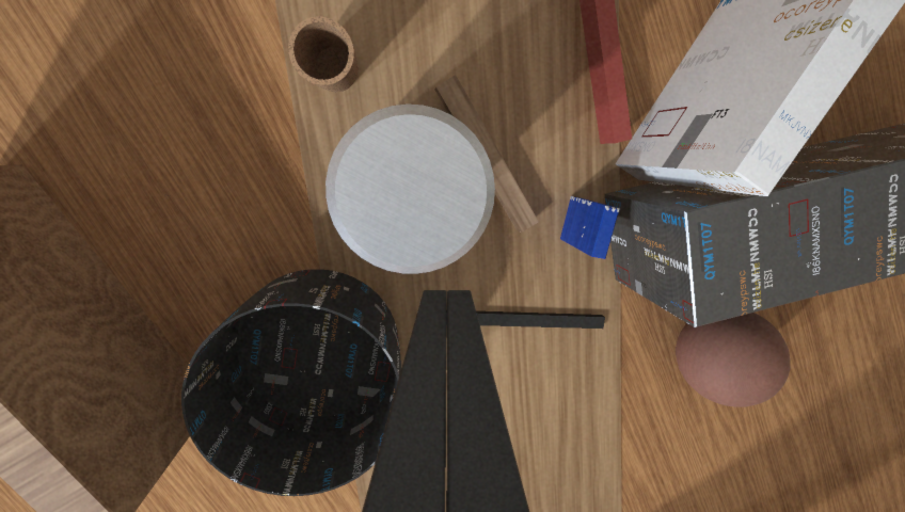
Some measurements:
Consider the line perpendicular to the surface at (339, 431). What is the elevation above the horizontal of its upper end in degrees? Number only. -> 2
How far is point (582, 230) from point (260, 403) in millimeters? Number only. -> 239
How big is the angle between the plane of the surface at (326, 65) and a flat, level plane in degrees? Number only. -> 0
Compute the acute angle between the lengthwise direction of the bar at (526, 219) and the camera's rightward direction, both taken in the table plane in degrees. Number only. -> 59
